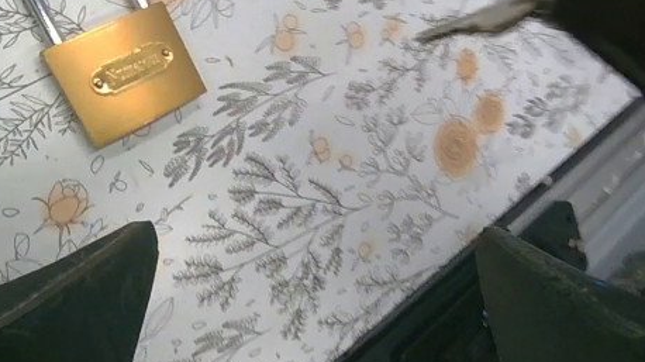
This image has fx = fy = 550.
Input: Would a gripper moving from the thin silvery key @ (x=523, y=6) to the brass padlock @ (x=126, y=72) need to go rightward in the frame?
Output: no
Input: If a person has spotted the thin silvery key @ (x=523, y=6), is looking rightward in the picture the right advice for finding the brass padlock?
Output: no
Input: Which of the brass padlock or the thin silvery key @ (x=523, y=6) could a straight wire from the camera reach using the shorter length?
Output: the thin silvery key
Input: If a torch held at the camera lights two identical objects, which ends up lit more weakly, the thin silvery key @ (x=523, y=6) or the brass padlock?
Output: the brass padlock
